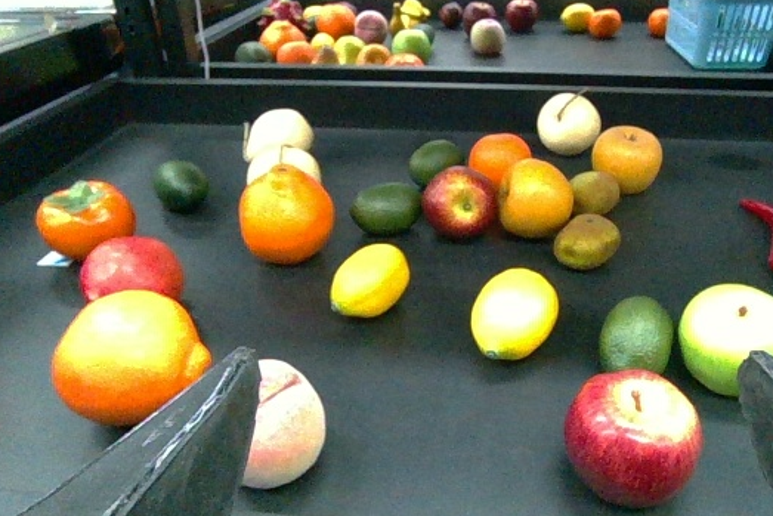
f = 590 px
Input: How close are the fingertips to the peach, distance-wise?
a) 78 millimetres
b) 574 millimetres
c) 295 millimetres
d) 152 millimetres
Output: c
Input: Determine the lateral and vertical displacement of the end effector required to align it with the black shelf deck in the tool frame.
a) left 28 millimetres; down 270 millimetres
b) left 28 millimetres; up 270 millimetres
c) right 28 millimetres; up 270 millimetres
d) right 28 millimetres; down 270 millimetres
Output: a
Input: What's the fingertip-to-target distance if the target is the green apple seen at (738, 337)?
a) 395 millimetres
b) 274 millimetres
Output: a
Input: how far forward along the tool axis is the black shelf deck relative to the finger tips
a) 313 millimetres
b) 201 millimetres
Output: b
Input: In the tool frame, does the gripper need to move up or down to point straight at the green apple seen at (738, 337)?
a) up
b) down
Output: b
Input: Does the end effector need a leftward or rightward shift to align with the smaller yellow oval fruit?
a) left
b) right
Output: a
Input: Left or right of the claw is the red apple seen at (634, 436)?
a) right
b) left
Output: a
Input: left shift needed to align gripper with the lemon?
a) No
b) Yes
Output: a
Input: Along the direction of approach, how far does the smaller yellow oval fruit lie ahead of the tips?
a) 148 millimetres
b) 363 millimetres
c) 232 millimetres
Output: b
